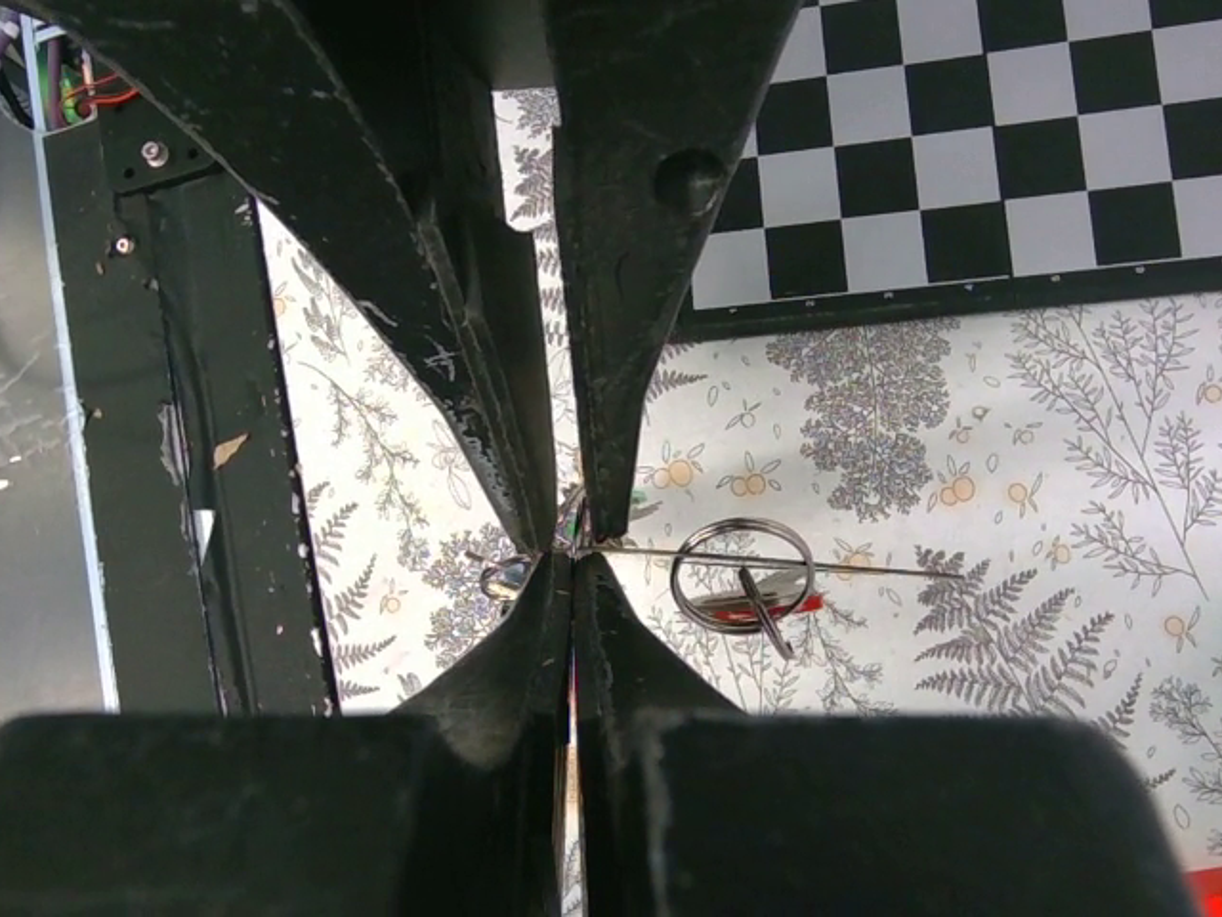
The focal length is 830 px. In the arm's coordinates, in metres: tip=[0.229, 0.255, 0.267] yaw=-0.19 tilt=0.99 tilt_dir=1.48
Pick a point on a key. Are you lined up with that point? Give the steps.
Key: pixel (741, 570)
Going straight down, the gripper lands at: (664, 561)
Error right in the picture: about 0.037 m
Error up in the picture: about -0.004 m
Picture right, in the arm's axes = (cos(yaw), sin(yaw)) = (cos(-0.19), sin(-0.19)) = (0.982, -0.189)
Picture up, in the arm's axes = (-sin(yaw), cos(yaw)) = (0.189, 0.982)
Move = error right * picture right + error up * picture up = 0.037 * (0.982, -0.189) + (-0.004) * (0.189, 0.982) = (0.036, -0.011) m
Goal = tip + move = (0.229, 0.255) + (0.036, -0.011) = (0.265, 0.244) m
Length of the move = sqrt(0.036^2 + (-0.011)^2) = 0.038 m
Lined up (within 0.02 m)? 0.038 >= 0.02, so no
